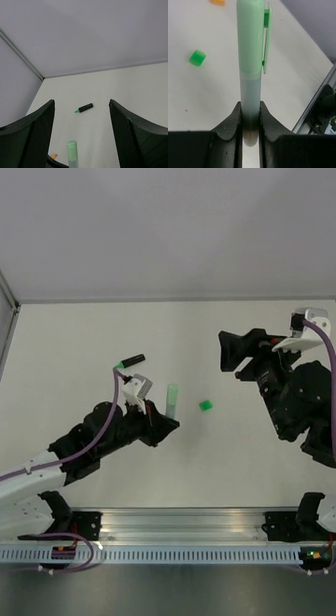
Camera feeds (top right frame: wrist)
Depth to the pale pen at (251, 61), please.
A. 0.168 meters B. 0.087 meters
B
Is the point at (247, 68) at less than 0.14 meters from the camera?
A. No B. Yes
B
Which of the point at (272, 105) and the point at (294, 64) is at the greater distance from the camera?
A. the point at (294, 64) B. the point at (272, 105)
A
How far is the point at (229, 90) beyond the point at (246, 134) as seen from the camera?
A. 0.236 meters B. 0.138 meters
A
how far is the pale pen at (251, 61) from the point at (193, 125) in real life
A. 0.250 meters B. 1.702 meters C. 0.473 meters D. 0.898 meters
A
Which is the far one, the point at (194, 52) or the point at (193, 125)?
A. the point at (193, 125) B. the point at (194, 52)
B
